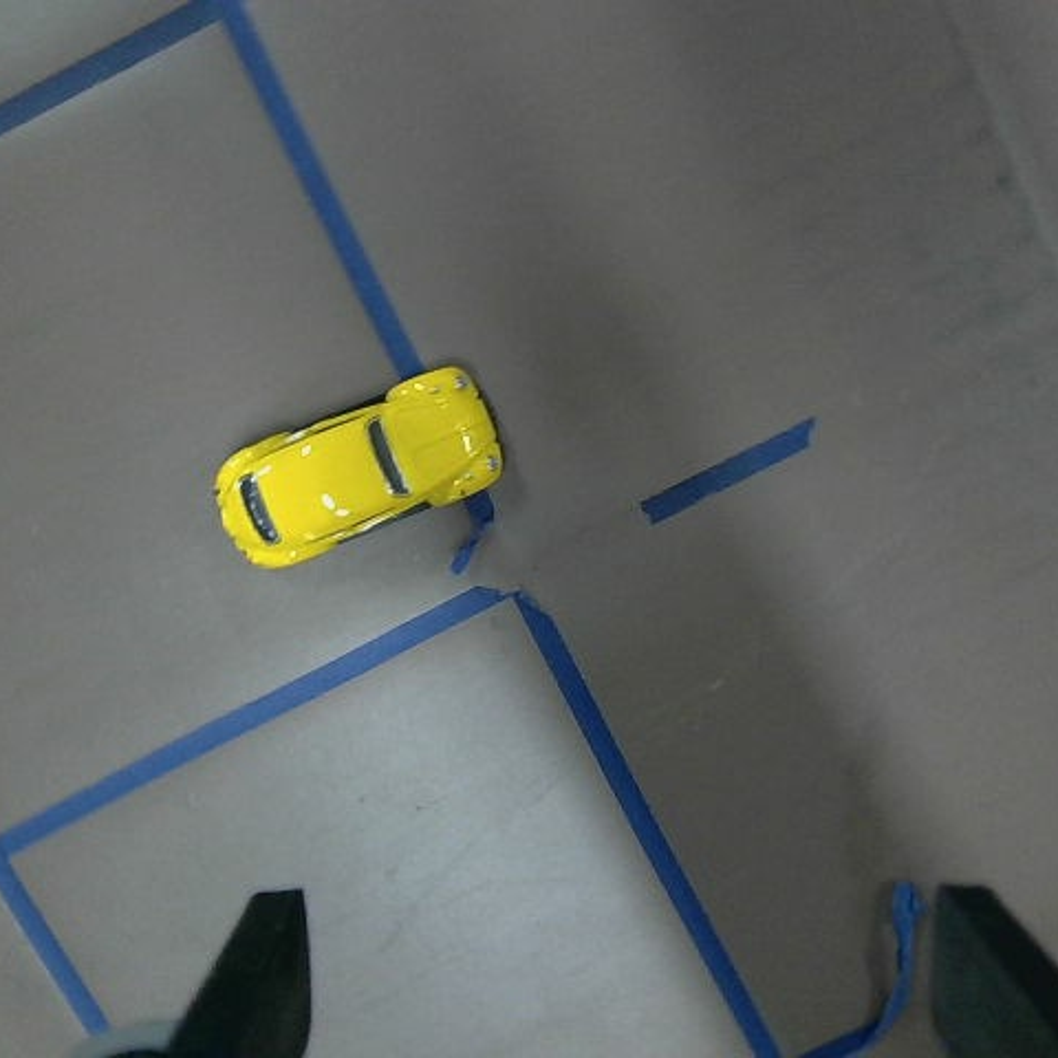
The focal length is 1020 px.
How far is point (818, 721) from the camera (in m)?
0.410
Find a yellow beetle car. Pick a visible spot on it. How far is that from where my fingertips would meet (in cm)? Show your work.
Where the fingertips would meet: at (624, 899), depth: about 16.0 cm
Yellow beetle car: at (316, 486), depth: about 36.1 cm
Ahead = object depth - fingertip depth = 36.1 - 16.0 = 20.1 cm
Right of the fingertips: about -9.4 cm
Down from the fingertips: about -7.3 cm
Straight-line distance = sqrt(ahead^2 + right^2 + down^2) = sqrt(20.1^2 + (-9.4)^2 + (-7.3)^2) = 23.4 cm
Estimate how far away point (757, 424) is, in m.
0.396
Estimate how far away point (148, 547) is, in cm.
39.9
